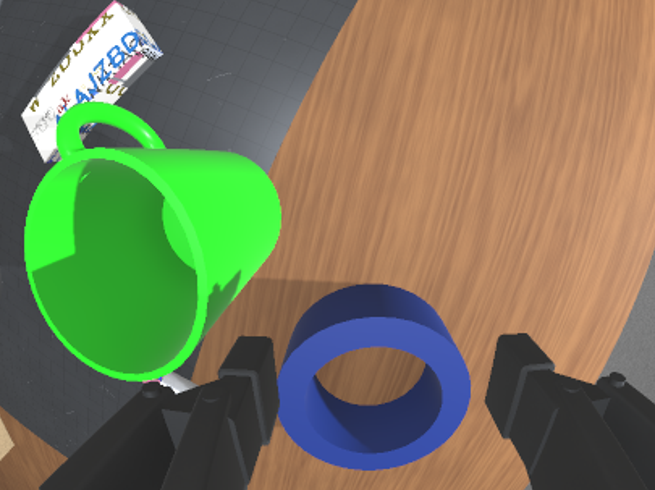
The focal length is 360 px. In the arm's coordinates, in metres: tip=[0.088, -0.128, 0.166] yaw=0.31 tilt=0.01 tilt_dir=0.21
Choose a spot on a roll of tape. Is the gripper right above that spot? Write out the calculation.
Roll of tape: pixel (376, 424)
Where the gripper would land: (367, 263)
Error right in the image ≈ 0.008 m
Error up in the image ≈ -0.104 m
Image right, in the arm's axes = (cos(yaw), sin(yaw)) = (cos(0.31), sin(0.31)) = (0.952, 0.305)
Image up, in the arm's axes = (-sin(yaw), cos(yaw)) = (-0.305, 0.952)
Move = error right × image right + error up × image up = 0.008 × (0.952, 0.305) + (-0.104) × (-0.305, 0.952) = (0.039, -0.097) m
New position = tip + move = (0.088, -0.128) + (0.039, -0.097) = (0.127, -0.225) m
Length of the move = √(0.039² + (-0.097)²) = 0.105 m
Lined up (within 0.02 m)? 0.105 ≥ 0.02, so no
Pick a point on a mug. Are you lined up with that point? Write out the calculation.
Mug: pixel (138, 246)
Where the gripper would land: (367, 263)
Error right in the image ≈ -0.124 m
Error up in the image ≈ 0.021 m
Image right, in the arm's axes = (cos(yaw), sin(yaw)) = (cos(0.31), sin(0.31)) = (0.952, 0.305)
Image up, in the arm's axes = (-sin(yaw), cos(yaw)) = (-0.305, 0.952)
Move = error right × image right + error up × image up = -0.124 × (0.952, 0.305) + 0.021 × (-0.305, 0.952) = (-0.124, -0.018) m
New position = tip + move = (0.088, -0.128) + (-0.124, -0.018) = (-0.036, -0.146) m
Length of the move = √((-0.124)² + (-0.018)²) = 0.125 m
Lined up (within 0.02 m)? 0.125 ≥ 0.02, so no
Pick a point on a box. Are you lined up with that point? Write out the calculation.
Box: pixel (91, 73)
Where the gripper would land: (367, 263)
Error right in the image ≈ -0.162 m
Error up in the image ≈ 0.126 m
Image right, in the arm's axes = (cos(yaw), sin(yaw)) = (cos(0.31), sin(0.31)) = (0.952, 0.305)
Image up, in the arm's axes = (-sin(yaw), cos(yaw)) = (-0.305, 0.952)
Move = error right × image right + error up × image up = -0.162 × (0.952, 0.305) + 0.126 × (-0.305, 0.952) = (-0.193, 0.071) m
New position = tip + move = (0.088, -0.128) + (-0.193, 0.071) = (-0.105, -0.057) m
Length of the move = √((-0.193)² + 0.071²) = 0.206 m
Lined up (within 0.02 m)? 0.206 ≥ 0.02, so no
